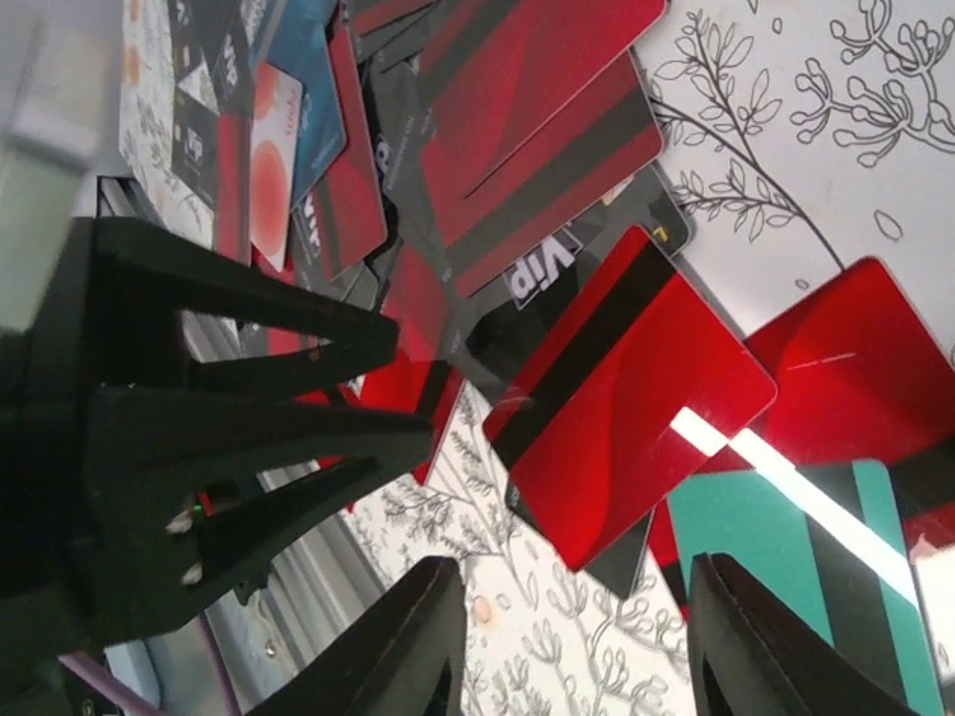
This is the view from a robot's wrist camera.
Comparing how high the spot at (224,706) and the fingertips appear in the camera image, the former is lower.
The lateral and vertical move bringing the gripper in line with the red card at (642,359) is 1.3 centimeters to the right and 0.3 centimeters up.
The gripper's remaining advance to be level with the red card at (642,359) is 7.3 centimeters.
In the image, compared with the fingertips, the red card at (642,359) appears higher.
